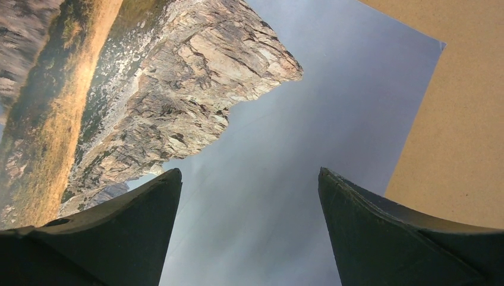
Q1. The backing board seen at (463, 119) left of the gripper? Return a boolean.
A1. false

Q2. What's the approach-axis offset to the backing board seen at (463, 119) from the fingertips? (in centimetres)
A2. The along-axis distance from the fingertips to the backing board seen at (463, 119) works out to 6.1 cm.

